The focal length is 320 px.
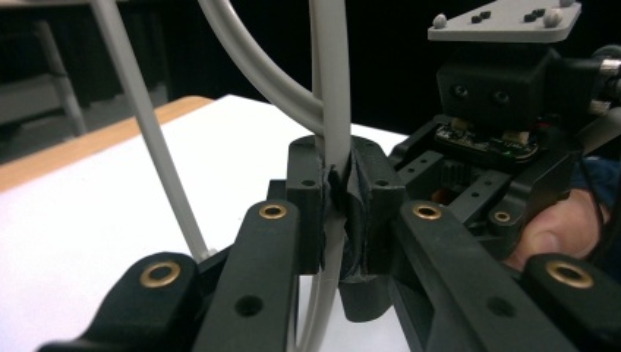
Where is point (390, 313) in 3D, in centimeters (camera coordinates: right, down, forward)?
(6.0, 10.3, 24.0)

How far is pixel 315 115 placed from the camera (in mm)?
105

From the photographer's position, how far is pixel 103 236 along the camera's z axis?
0.284m

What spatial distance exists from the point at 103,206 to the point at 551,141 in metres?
0.367

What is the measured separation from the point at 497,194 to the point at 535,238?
2.3cm

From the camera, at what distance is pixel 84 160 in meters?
0.386

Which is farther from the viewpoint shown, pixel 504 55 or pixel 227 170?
pixel 227 170

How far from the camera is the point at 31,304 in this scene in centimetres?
22.5

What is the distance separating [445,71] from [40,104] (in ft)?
6.301

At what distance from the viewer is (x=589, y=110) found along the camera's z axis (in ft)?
0.436

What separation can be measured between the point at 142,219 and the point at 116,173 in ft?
0.322

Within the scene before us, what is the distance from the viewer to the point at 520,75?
12.7 centimetres

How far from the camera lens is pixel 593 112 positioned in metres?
0.133

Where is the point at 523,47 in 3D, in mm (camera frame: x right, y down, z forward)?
(91, -55, 134)

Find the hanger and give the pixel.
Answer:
[331, 110]

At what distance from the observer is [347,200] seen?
0.310 feet

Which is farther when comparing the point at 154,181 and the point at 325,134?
the point at 154,181
